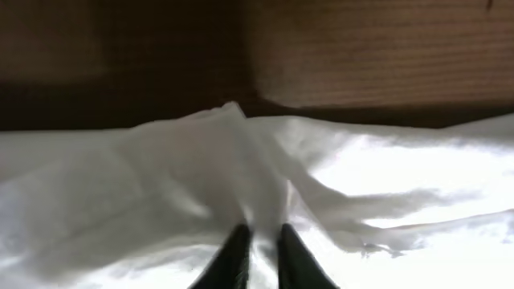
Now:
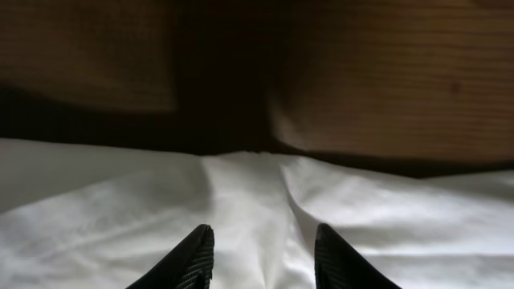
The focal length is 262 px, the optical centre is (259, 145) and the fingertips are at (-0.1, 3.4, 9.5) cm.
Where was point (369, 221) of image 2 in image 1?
[383, 188]
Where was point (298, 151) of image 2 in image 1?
[287, 110]
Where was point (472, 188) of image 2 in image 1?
[508, 134]
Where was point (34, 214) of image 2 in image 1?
out of view
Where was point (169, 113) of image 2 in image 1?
[100, 77]
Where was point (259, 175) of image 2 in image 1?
[234, 145]
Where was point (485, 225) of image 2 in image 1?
out of view
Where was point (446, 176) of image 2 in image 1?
[473, 121]
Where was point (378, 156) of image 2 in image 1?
[390, 107]
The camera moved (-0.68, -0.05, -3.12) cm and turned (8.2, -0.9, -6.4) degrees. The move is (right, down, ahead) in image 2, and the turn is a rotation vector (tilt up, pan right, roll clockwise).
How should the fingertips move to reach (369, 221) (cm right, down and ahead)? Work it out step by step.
Same point in image 1: (383, 188)
Lens distortion: small
Corrected for the turn = (383, 188) rotated by (-8.2, 0.9, 6.4) degrees = (385, 243)
Shift in y = 243 - 221 = 22 px
Pixels from centre = 243 - 145 = 98 px
Depth = (focal length · move down - pixels from centre · move ahead) / shift = (262 · (-0.05) - 98 · (-3.12)) / 22 = (-13.1 - (-305.76)) / 22 = 292.66 / 22 = 13.3 cm
Right of the camera = (x - centre x) · depth / focal length = (369 - 259) · 13.3 / 262 = 5.6 cm
Down from the camera = (y - centre y) · depth / focal length = (221 - 145) · 13.3 / 262 = 3.9 cm
Offset = (right, down, depth) - fingertips = (5.6, 3.9, 13.3) - (-0.1, 3.4, 9.5) = (5.7, 0.5, 3.8) cm
Between the fingers? no
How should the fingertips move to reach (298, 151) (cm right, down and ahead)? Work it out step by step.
Same point in image 1: (287, 110)
Lens distortion: small
Corrected for the turn = (287, 110) rotated by (-8.2, 0.9, 6.4) degrees = (293, 151)
Shift in x = 293 - 298 = -5 px, too small to triangulate
Depth by eye ≈ 13.5 cm
Right of the camera = (x - centre x) · depth / focal length = (298 - 259) · 13.5 / 262 = 2.0 cm
Down from the camera = (y - centre y) · depth / focal length = (151 - 145) · 13.5 / 262 = 0.3 cm
Offset = (right, down, depth) - fingertips = (2.0, 0.3, 13.5) - (-0.1, 3.4, 9.5) = (2.1, -3.1, 4.0) cm
Between the fingers? no
